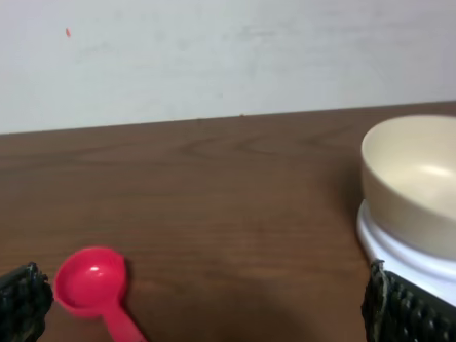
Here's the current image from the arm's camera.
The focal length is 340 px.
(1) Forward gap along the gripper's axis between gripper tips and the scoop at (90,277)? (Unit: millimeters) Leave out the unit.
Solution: 178
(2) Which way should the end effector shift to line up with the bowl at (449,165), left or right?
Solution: right
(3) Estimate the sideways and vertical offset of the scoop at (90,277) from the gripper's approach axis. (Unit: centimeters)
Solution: left by 11.7, then down by 16.8
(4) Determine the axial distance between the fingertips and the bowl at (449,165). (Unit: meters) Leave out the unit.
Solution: 0.258
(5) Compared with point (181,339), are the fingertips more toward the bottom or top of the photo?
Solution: top
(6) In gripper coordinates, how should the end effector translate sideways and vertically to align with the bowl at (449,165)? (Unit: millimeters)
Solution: right by 263, then down by 83
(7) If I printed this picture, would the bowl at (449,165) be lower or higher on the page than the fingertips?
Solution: higher
